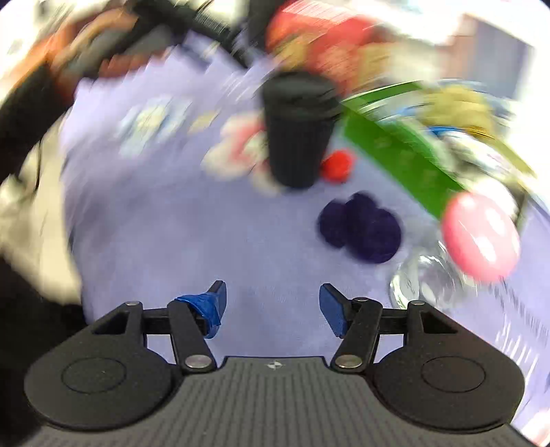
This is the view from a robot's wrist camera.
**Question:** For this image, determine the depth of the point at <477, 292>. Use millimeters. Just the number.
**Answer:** 221

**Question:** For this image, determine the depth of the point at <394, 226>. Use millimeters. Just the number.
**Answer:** 245

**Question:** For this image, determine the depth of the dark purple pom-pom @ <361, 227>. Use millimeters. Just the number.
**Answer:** 241

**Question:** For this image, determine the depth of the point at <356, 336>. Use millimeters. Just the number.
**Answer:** 68

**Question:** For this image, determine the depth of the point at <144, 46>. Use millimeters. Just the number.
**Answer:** 199

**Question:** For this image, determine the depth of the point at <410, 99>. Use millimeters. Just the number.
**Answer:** 397

